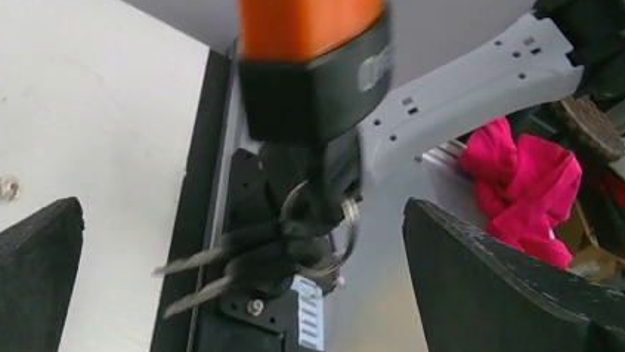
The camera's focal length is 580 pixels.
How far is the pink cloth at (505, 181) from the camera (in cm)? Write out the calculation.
Actual span ≈ 16.6 cm
Opposite edges: (459, 158), (569, 213)
Span in the image = sqrt((569 - 459)^2 + (213 - 158)^2) = 123 px
Distance from the camera = focal length * actual span / span in the image = 580 * 16.6 / 123 = 78.3 cm
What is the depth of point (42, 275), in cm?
12.1
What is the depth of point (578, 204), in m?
2.416
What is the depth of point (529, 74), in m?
0.432
